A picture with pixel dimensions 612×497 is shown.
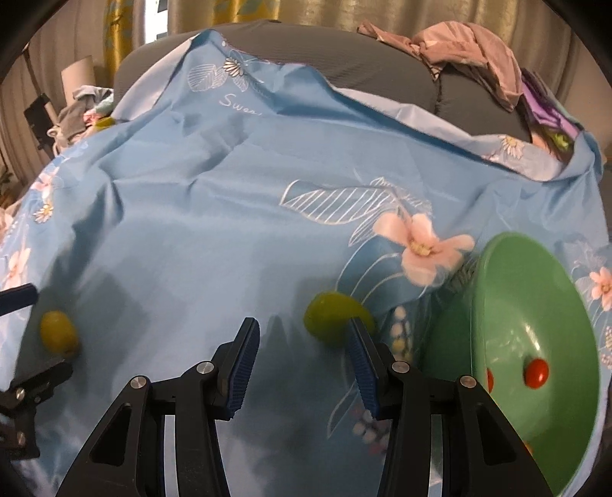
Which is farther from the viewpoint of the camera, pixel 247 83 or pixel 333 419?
pixel 247 83

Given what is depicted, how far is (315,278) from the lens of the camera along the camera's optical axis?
0.172 meters

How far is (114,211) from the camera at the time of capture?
0.590 feet

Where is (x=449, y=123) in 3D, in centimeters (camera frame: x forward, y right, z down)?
(31.6, 26.5, -25.4)

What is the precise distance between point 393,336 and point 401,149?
0.310 metres

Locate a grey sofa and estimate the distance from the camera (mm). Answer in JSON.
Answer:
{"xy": [383, 68], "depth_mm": 314}

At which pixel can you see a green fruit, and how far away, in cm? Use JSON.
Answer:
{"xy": [330, 315], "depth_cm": 12.9}

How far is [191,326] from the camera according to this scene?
142 millimetres

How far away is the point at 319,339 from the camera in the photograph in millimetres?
141

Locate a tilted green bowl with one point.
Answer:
(535, 306)

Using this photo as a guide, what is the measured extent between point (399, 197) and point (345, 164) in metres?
0.084

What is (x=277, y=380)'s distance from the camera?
129 millimetres

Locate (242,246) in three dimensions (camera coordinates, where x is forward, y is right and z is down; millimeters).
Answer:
(181, -49, -13)

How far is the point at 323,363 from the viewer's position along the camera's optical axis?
0.452ft

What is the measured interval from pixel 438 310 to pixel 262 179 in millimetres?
171

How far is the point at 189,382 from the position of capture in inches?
2.54

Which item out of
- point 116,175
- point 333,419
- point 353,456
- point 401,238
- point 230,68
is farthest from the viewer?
point 230,68

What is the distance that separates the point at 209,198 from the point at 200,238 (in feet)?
0.118

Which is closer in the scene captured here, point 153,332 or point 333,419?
point 333,419

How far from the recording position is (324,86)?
32.4 centimetres
